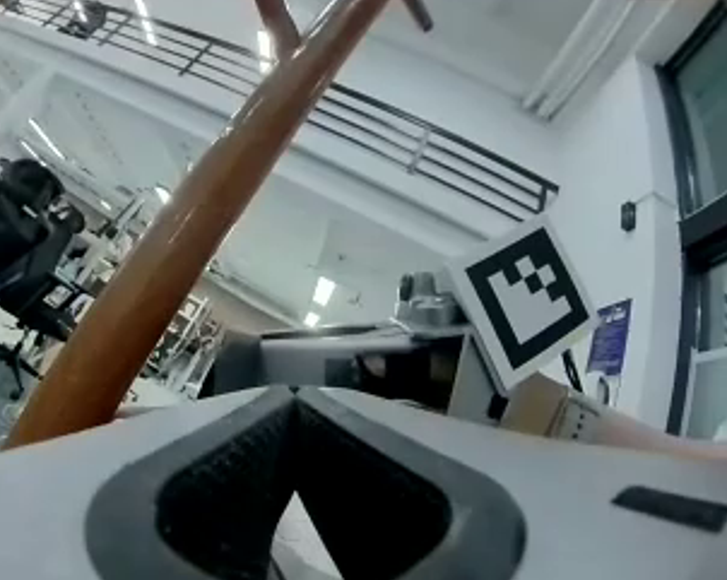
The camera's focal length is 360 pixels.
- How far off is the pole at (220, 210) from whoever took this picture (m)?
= 0.14
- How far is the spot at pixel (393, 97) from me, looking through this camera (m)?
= 3.77
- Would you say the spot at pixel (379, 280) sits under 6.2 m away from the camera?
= Yes
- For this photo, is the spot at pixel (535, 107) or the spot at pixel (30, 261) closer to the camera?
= spot at pixel (30, 261)
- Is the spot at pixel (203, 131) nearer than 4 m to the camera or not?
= Yes
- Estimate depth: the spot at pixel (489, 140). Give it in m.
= 3.76
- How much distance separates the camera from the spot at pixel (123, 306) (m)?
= 0.12
